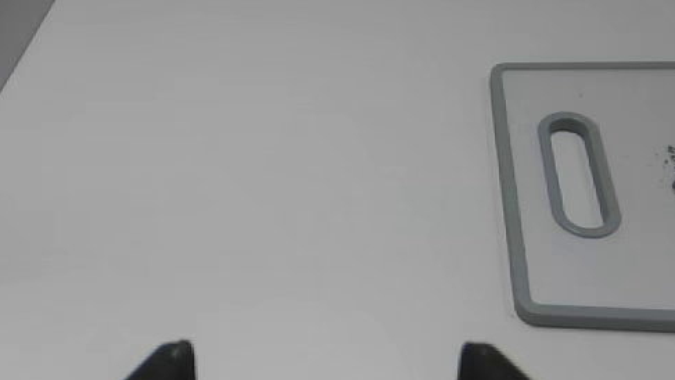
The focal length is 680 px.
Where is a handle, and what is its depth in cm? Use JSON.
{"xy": [574, 122], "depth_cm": 47.6}
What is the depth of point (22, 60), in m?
0.594
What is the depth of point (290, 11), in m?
0.609
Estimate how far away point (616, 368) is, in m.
0.361
